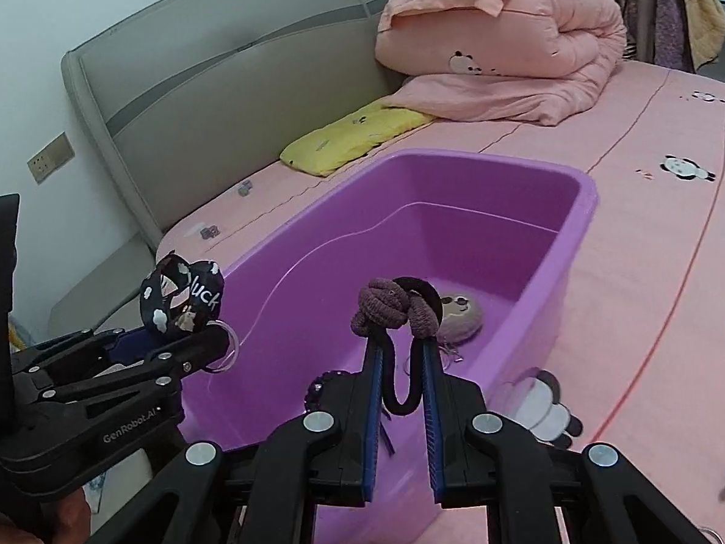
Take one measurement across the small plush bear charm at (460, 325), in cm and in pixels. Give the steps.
Real span ≈ 5.7 cm
Edges: (458, 345), (464, 296)
Span in pixels = √((464 - 458)² + (345 - 296)²) = 49 px
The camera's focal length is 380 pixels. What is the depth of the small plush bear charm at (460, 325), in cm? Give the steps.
Distance from the camera = focal length × real span / span in pixels = 380 × 5.7 / 49 = 44.2 cm
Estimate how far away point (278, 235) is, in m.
0.352
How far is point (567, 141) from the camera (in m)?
0.755
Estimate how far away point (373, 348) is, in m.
0.120
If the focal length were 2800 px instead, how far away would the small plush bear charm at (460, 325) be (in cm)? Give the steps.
Distance from the camera = focal length × real span / span in pixels = 2800 × 5.7 / 49 = 325.7 cm
